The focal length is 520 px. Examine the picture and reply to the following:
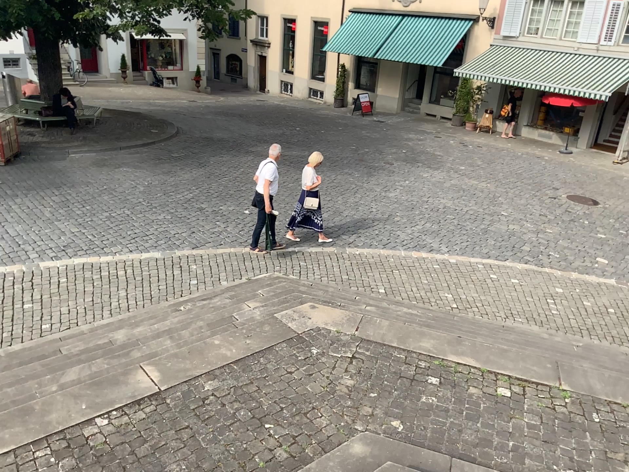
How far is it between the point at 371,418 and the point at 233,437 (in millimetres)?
883

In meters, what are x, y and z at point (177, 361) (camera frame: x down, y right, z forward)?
(0.92, -0.98, 3.86)

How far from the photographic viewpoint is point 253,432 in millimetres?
3170

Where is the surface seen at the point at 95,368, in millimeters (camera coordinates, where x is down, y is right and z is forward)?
(984, -1587, 3877)

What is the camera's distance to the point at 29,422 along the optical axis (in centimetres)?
314

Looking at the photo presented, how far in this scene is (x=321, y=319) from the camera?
447 centimetres

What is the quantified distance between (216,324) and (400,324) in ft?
5.20

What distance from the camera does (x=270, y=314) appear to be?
4578mm

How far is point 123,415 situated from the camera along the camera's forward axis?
3.29 m

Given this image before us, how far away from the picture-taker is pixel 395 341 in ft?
13.9

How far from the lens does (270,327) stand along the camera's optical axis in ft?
14.3

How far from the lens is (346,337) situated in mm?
4238

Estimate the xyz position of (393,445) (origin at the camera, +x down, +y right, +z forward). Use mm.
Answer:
(1194, 480, 2988)

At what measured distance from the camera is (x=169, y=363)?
3.82m
